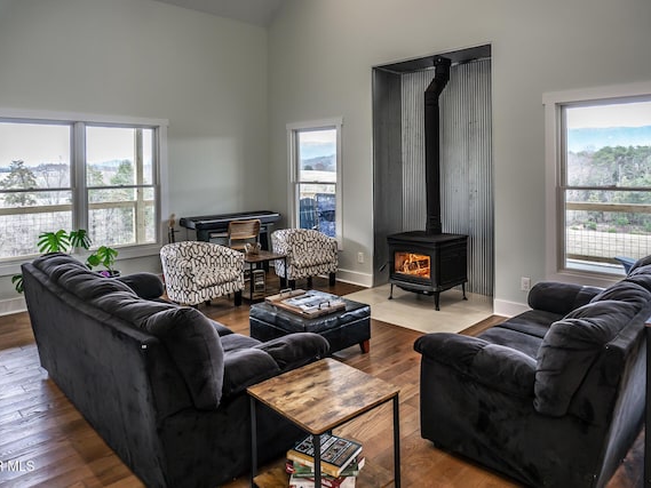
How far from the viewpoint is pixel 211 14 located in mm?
6983

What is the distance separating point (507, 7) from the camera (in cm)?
477

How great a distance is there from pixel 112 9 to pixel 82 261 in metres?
3.04

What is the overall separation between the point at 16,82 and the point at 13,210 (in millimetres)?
1366

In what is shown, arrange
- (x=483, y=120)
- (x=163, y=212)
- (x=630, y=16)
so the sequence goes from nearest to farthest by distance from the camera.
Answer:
(x=630, y=16)
(x=483, y=120)
(x=163, y=212)

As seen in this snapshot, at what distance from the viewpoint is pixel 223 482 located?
238 cm

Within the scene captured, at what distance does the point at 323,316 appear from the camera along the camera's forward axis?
384 centimetres

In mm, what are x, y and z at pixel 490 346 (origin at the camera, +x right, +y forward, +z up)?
(807, 2421, -504)

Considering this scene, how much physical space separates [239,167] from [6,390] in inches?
181

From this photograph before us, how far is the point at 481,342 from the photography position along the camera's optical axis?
2.51 meters

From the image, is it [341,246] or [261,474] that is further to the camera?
[341,246]

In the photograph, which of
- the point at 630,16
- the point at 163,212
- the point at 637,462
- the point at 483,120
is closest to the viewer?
the point at 637,462

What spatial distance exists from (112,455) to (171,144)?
4.82 meters

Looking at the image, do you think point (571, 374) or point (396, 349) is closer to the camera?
point (571, 374)

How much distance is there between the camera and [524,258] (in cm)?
486

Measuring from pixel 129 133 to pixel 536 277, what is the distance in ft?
16.8

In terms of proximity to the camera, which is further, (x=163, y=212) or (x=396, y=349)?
(x=163, y=212)

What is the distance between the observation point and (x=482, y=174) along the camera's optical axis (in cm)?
570

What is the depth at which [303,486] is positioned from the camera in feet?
6.66

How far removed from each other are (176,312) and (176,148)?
5085 millimetres

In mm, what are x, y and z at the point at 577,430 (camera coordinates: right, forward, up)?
(1049, 2050, -777)

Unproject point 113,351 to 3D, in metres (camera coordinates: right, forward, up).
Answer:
(-0.98, 2.35, -0.50)

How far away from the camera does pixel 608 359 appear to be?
1929 mm
